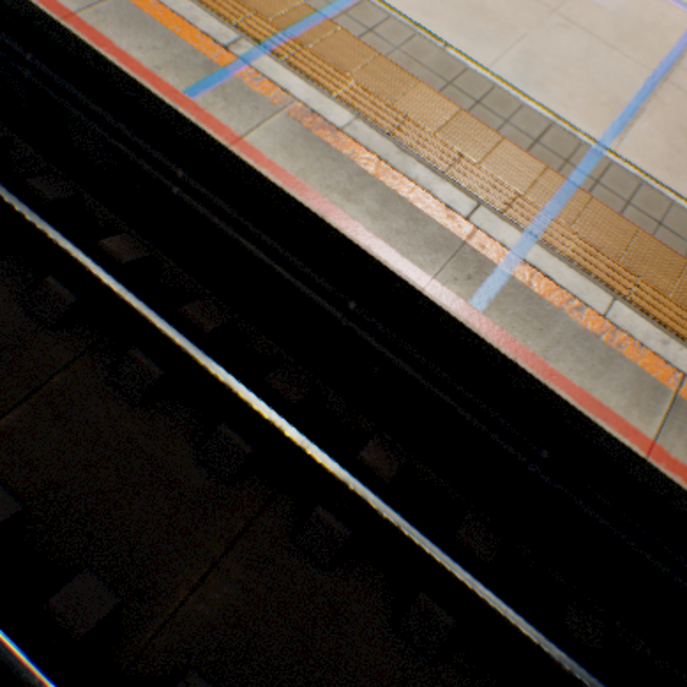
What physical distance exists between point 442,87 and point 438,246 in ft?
6.17

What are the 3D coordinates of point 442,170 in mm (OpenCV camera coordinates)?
(877, -1535, 4748)

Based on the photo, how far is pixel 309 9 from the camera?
214 inches

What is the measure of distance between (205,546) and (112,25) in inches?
177

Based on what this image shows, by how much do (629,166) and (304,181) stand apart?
10.3ft

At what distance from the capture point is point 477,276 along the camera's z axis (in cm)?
437

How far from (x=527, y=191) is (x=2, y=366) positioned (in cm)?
462

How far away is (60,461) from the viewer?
4.83 m

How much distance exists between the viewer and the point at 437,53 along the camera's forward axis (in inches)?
212

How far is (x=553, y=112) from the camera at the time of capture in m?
5.17

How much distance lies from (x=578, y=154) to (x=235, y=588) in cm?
469

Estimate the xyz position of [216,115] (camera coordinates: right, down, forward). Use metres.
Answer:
(-1.06, -1.96, 4.78)

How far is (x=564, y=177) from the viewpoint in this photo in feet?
15.9

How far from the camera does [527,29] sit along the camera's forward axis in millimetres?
5663

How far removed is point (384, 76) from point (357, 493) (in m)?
3.75

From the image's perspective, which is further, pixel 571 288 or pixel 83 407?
pixel 83 407

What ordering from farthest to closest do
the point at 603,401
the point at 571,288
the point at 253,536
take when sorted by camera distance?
the point at 253,536 > the point at 571,288 > the point at 603,401

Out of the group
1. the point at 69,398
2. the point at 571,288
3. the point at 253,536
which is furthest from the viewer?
the point at 69,398

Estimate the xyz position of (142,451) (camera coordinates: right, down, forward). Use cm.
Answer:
(-154, 80, 490)

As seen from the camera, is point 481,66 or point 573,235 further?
point 481,66

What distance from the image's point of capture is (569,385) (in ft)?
13.3

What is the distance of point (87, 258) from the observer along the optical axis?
5.12m

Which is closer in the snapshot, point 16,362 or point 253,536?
point 253,536
